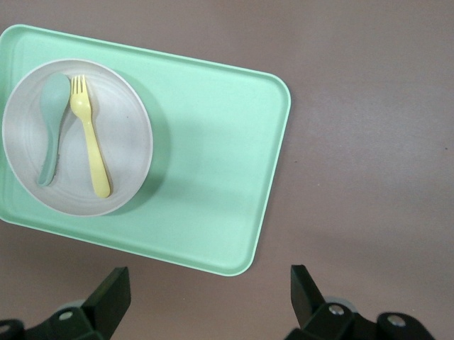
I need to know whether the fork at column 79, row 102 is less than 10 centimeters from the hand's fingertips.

No

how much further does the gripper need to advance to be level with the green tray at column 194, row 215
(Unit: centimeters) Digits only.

20.0

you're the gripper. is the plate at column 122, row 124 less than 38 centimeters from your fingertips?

Yes

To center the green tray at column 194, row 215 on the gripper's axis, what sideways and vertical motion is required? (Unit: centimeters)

left 3.2, down 2.3

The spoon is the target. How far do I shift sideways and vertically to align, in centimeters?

left 19.9, up 13.6

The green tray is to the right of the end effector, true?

No

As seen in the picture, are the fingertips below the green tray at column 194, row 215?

Yes

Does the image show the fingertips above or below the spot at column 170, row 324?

Above

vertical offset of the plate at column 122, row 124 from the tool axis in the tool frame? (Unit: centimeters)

up 9.8

